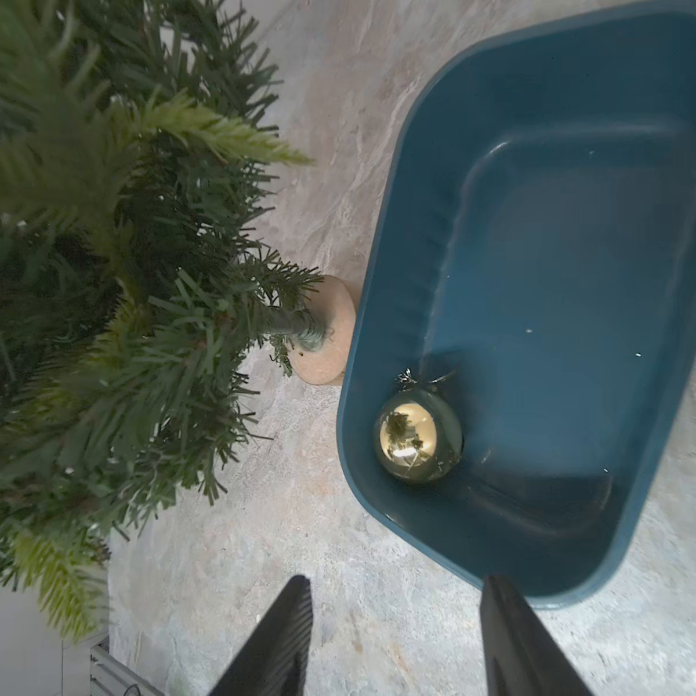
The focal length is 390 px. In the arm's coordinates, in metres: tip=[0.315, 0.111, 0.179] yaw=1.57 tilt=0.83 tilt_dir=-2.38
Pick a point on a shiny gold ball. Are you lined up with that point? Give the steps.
Shiny gold ball: at (418, 433)
Spot straight below the gripper: (573, 486)
Gap right in the picture ≈ -0.075 m
Gap up in the picture ≈ 0.027 m
Picture right, in the arm's axes = (cos(yaw), sin(yaw)) = (cos(1.57), sin(1.57)) = (0.001, 1.000)
Picture up, in the arm's axes = (-sin(yaw), cos(yaw)) = (-1.000, 0.001)
Move = gap right × picture right + gap up × picture up = -0.075 × (0.001, 1.000) + 0.027 × (-1.000, 0.001) = (-0.027, -0.075) m
Target = tip + move = (0.315, 0.111) + (-0.027, -0.075) = (0.288, 0.036) m
Distance to move = √((-0.027)² + (-0.075)²) = 0.080 m
Lined up (within 0.02 m)? 0.080 ≥ 0.02, so no
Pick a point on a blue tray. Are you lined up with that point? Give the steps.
Blue tray: at (580, 141)
Spot straight below the gripper: (573, 486)
Gap right in the picture ≈ 0.014 m
Gap up in the picture ≈ 0.187 m
Picture right, in the arm's axes = (cos(yaw), sin(yaw)) = (cos(1.57), sin(1.57)) = (0.001, 1.000)
Picture up, in the arm's axes = (-sin(yaw), cos(yaw)) = (-1.000, 0.001)
Move = gap right × picture right + gap up × picture up = 0.014 × (0.001, 1.000) + 0.187 × (-1.000, 0.001) = (-0.187, 0.014) m
Target = tip + move = (0.315, 0.111) + (-0.187, 0.014) = (0.128, 0.125) m
Distance to move = √((-0.187)² + 0.014²) = 0.188 m
Lined up (within 0.02 m)? 0.188 ≥ 0.02, so no
